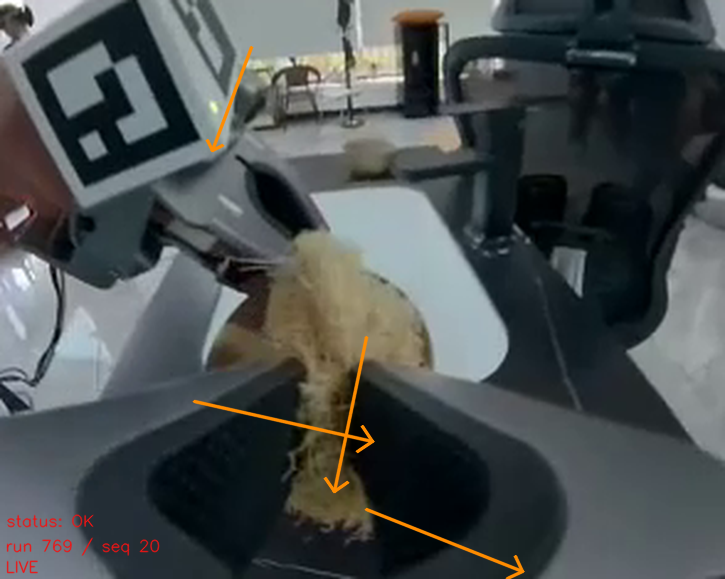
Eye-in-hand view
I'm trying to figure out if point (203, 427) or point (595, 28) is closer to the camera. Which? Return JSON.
{"value": "point (203, 427)"}
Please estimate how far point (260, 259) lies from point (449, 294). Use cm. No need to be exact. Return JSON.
{"value_cm": 29}
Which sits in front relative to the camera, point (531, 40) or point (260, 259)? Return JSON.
{"value": "point (260, 259)"}
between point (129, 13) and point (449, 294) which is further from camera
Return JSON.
{"value": "point (449, 294)"}
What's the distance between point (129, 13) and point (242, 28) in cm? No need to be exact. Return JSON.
{"value_cm": 433}
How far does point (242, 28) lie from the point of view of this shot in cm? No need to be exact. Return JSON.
{"value_cm": 323}
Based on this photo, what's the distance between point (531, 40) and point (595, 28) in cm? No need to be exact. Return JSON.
{"value_cm": 10}
